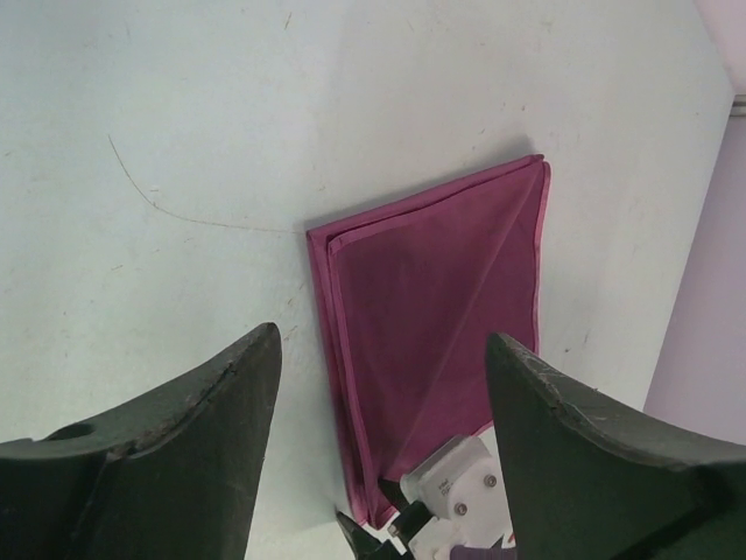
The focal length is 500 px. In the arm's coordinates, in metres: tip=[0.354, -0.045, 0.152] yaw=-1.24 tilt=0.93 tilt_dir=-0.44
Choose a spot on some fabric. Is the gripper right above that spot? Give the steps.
Fabric: pixel (427, 263)
Going straight down, the gripper lands at: (188, 262)
Error right in the picture ≈ 0.172 m
Error up in the picture ≈ -0.028 m
Picture right, in the arm's axes = (cos(yaw), sin(yaw)) = (cos(-1.24), sin(-1.24)) = (0.325, -0.946)
Picture up, in the arm's axes = (-sin(yaw), cos(yaw)) = (0.946, 0.325)
Move = error right × picture right + error up × picture up = 0.172 × (0.325, -0.946) + (-0.028) × (0.946, 0.325) = (0.029, -0.172) m
Target = tip + move = (0.354, -0.045) + (0.029, -0.172) = (0.383, -0.217) m
Distance to move = √(0.029² + (-0.172)²) = 0.174 m
Lined up (within 0.02 m)? 0.174 ≥ 0.02, so no
